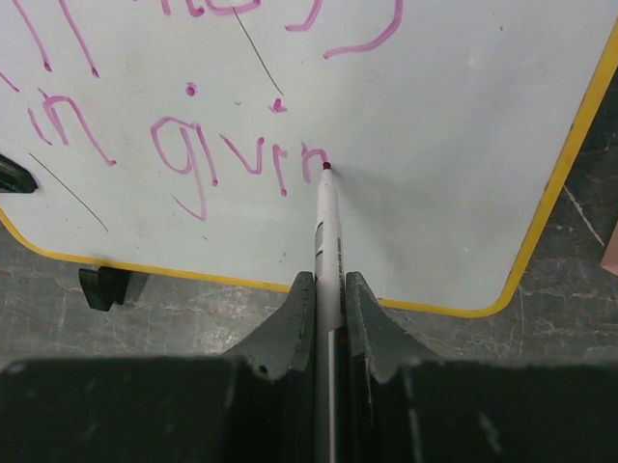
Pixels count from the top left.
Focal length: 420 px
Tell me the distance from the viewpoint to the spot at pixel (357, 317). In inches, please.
3.9
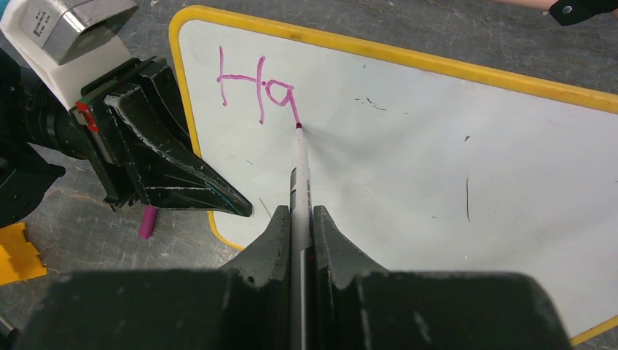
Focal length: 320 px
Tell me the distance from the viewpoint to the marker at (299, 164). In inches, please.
6.2
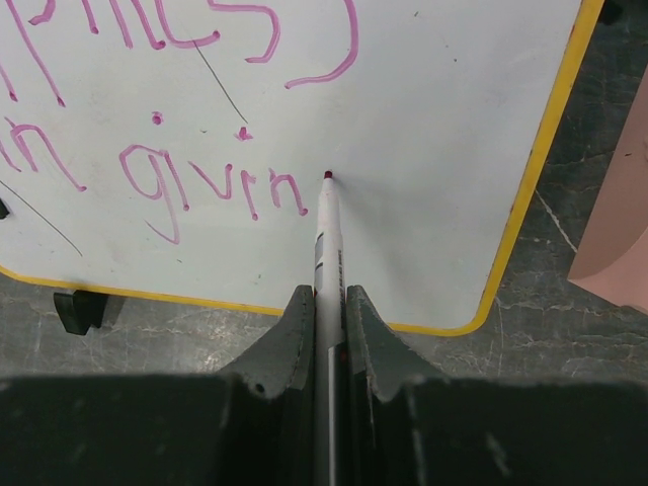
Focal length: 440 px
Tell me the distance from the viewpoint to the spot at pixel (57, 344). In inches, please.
11.6
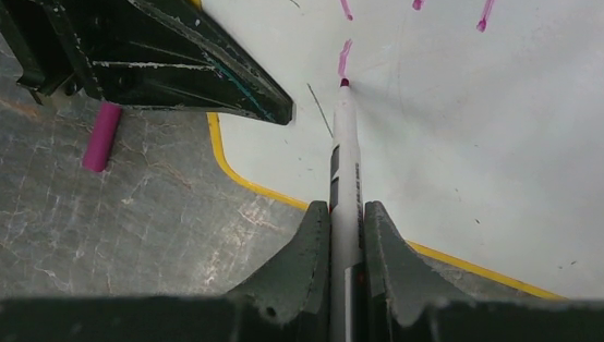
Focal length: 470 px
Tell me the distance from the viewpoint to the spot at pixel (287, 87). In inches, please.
7.7
